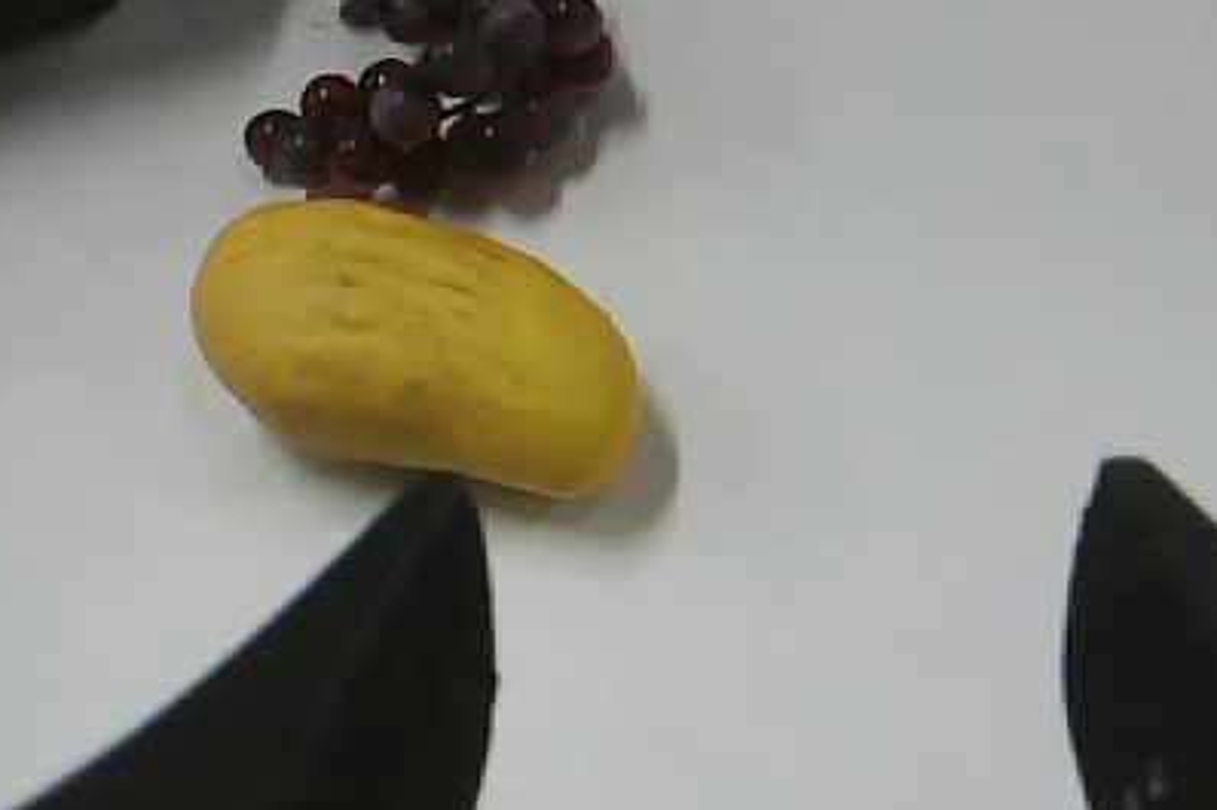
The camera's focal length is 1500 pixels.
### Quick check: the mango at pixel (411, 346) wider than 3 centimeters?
yes

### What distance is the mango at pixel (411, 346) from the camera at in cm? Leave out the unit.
33.4

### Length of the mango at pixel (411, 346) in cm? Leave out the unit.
10.8

